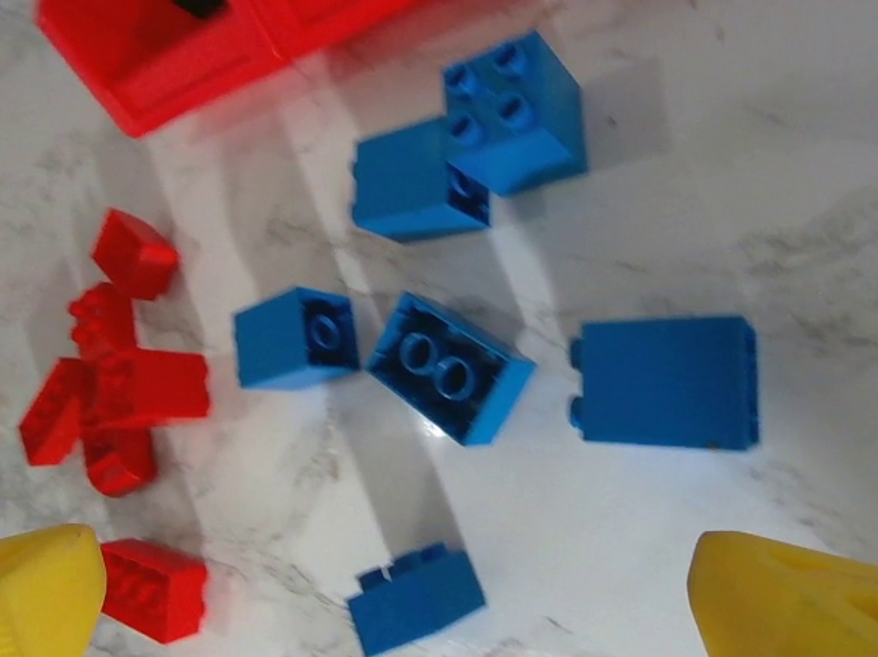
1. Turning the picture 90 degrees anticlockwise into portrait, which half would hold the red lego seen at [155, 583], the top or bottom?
bottom
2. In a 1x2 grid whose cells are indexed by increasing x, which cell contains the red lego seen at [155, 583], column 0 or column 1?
column 0
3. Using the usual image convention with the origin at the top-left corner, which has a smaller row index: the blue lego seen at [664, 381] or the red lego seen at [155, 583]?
the blue lego
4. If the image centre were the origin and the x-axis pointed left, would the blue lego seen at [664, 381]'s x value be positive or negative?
negative
